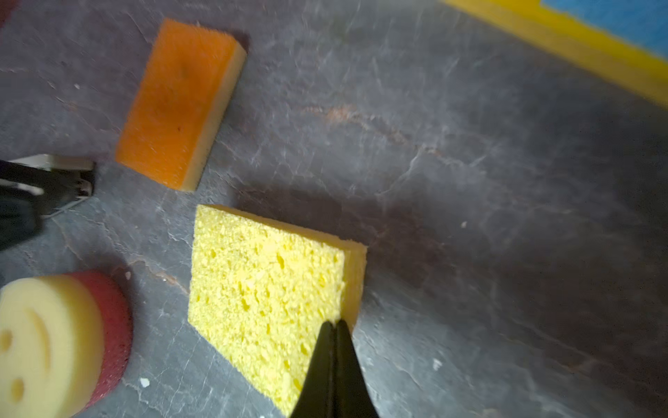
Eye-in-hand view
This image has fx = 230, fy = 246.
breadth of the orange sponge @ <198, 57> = 0.070m
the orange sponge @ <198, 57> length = 0.114m
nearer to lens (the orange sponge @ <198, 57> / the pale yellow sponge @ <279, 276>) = the pale yellow sponge
